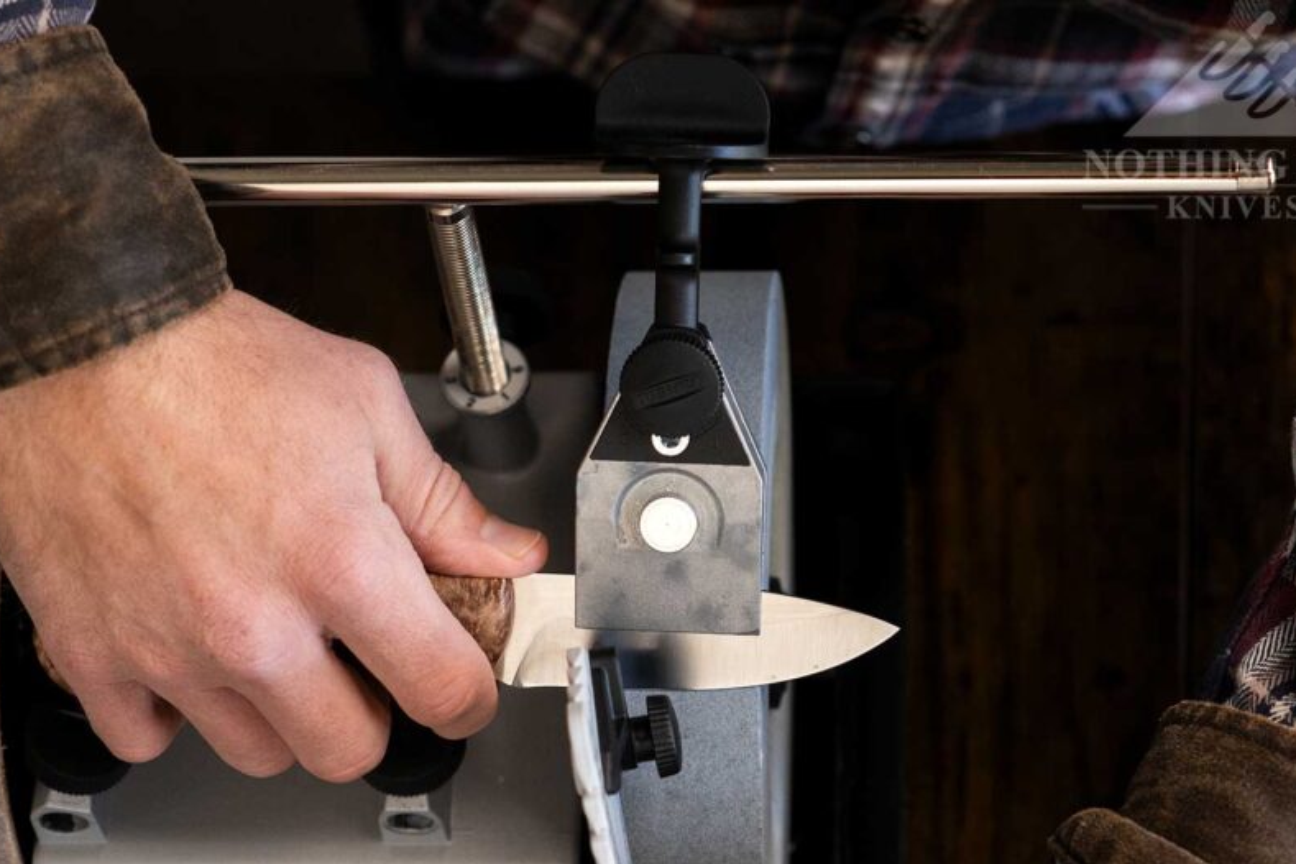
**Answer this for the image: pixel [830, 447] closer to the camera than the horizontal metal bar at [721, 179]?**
no

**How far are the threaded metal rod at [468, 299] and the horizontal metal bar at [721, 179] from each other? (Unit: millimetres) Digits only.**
90

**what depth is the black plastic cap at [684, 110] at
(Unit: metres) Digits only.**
0.601

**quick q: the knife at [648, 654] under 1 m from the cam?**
yes

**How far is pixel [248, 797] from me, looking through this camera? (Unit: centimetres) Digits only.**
69.4

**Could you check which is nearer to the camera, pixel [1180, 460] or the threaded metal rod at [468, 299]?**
threaded metal rod at [468, 299]

